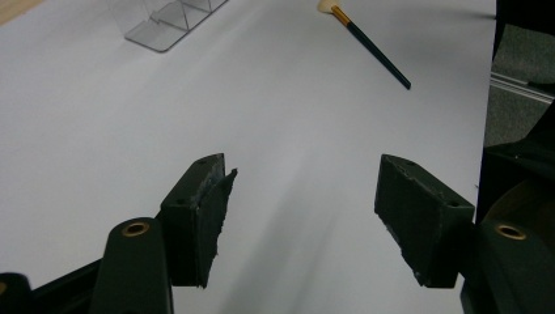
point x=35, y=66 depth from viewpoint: 0.282 metres
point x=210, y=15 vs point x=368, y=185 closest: point x=368, y=185
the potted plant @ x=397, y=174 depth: potted plant not visible
